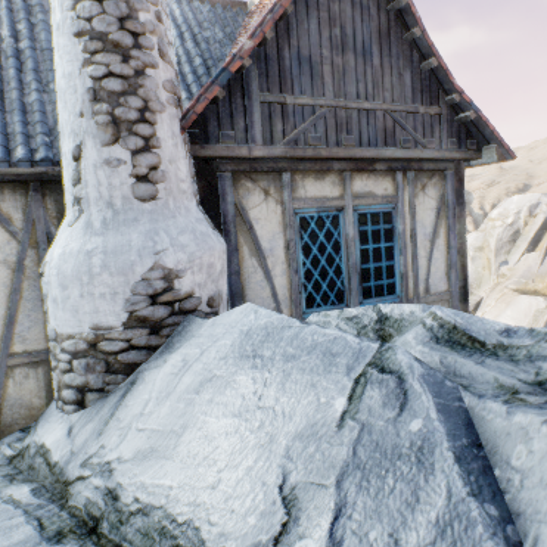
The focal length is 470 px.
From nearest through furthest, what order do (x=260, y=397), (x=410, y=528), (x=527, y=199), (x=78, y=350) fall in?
(x=410, y=528), (x=260, y=397), (x=78, y=350), (x=527, y=199)

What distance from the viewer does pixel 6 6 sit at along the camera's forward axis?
610 cm

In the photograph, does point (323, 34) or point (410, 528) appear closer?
point (410, 528)

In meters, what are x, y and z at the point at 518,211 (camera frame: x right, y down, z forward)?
(17.74, -4.48, 32.63)

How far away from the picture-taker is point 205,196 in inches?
207

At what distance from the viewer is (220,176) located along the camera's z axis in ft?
17.2

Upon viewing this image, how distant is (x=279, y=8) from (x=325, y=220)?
241 cm

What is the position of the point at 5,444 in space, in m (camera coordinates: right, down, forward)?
(-2.59, 1.66, 4.86)

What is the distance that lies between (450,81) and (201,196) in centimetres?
370

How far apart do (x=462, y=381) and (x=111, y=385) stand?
9.52ft

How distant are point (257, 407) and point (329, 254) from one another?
329cm

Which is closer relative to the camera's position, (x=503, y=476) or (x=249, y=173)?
(x=503, y=476)

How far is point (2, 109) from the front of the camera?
506 cm

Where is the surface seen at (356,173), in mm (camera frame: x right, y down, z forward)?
(1094, -1306, 6044)

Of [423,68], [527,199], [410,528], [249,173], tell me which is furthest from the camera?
[527,199]

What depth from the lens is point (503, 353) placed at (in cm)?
295

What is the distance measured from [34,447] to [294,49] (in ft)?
15.8

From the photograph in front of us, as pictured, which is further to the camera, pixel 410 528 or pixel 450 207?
pixel 450 207

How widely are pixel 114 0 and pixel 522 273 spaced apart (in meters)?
30.7

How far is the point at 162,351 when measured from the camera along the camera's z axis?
415cm

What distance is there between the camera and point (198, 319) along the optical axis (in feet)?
13.8

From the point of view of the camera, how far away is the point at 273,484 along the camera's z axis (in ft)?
8.28

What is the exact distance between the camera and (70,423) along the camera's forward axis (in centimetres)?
424
